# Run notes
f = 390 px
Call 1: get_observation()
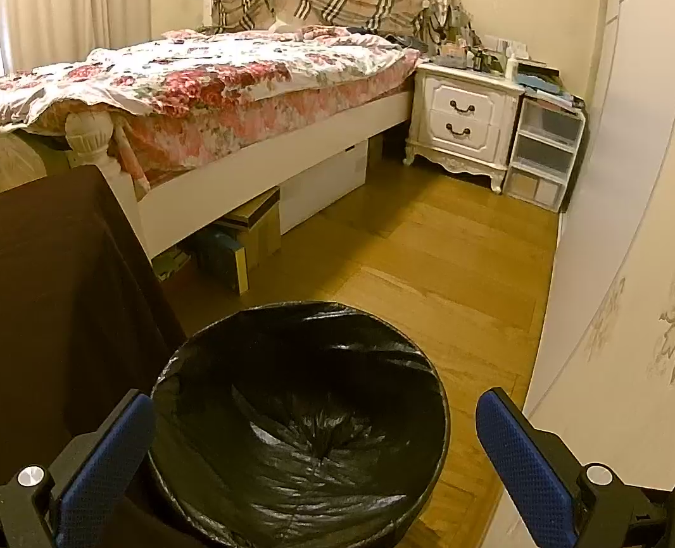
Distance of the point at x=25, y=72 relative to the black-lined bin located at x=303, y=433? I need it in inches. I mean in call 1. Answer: 85.5
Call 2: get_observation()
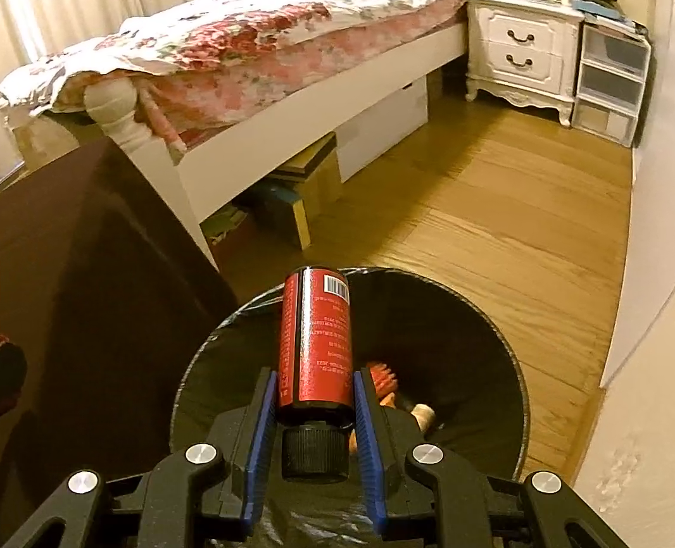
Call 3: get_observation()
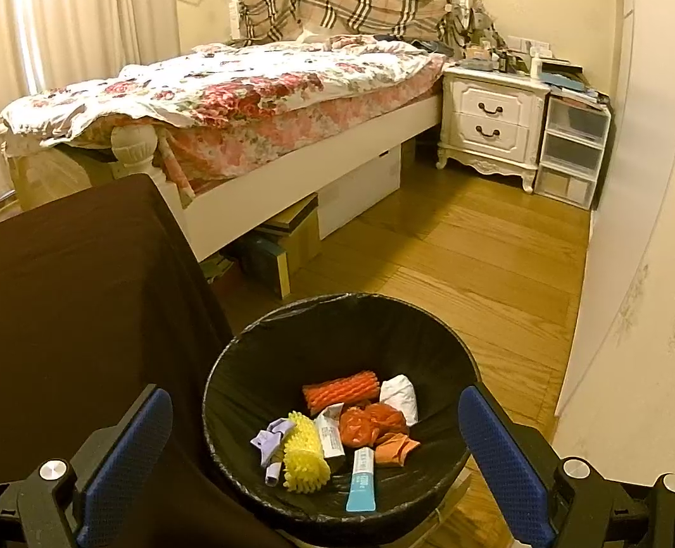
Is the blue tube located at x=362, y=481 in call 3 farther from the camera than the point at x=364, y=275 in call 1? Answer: No.
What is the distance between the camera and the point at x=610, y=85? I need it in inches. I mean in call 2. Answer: 49.0
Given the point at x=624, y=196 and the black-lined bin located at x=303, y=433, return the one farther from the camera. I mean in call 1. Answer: point at x=624, y=196
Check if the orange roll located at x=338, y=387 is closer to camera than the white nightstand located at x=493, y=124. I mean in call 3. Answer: Yes.
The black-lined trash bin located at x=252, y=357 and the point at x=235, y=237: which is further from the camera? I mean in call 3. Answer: point at x=235, y=237
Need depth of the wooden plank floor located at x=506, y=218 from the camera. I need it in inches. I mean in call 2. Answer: 42.9
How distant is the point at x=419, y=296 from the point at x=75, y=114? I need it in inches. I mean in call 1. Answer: 39.9
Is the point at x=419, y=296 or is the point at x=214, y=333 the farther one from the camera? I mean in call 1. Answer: point at x=419, y=296
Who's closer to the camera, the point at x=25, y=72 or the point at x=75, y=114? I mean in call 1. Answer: point at x=75, y=114
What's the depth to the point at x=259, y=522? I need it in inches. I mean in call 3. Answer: 9.7
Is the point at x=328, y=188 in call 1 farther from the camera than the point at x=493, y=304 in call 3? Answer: Yes.
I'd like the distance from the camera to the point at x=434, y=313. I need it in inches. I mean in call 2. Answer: 12.9
